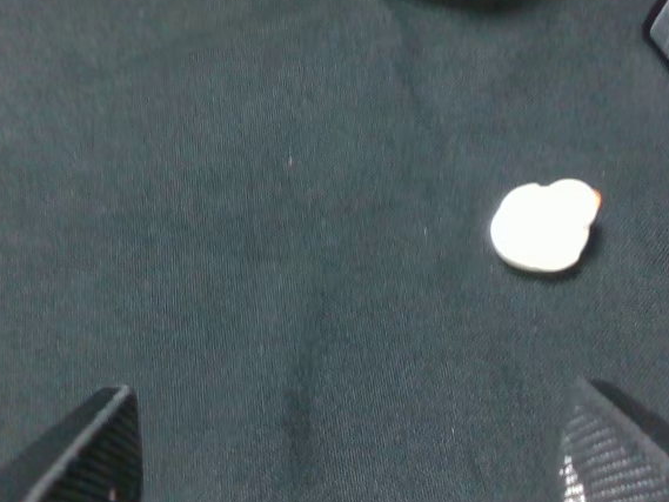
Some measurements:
Input: What is the direct line distance between point <633, 41> and point <233, 299>?
a. 54cm
b. 15cm
c. 28cm
d. 8cm
Output: c.
Input: how about point <432, 417>, is it farther than 20cm from the camera
a. Yes
b. No
Output: a.
Input: What's the as-the-crow-flies distance from point <534, 40> to point <146, 294>?
a. 27cm
b. 41cm
c. 62cm
Output: a.
Input: Point <174, 323> is how far from point <570, 356>?
a. 38cm
b. 75cm
c. 10cm
d. 19cm
Output: d.
Input: Camera-to-point <174, 323> range?
a. 267cm
b. 69cm
c. 35cm
d. 136cm
Output: c.
Input: What depth would a depth sensor at the camera report for point <146, 294>?
a. 54cm
b. 123cm
c. 82cm
d. 36cm
Output: d.
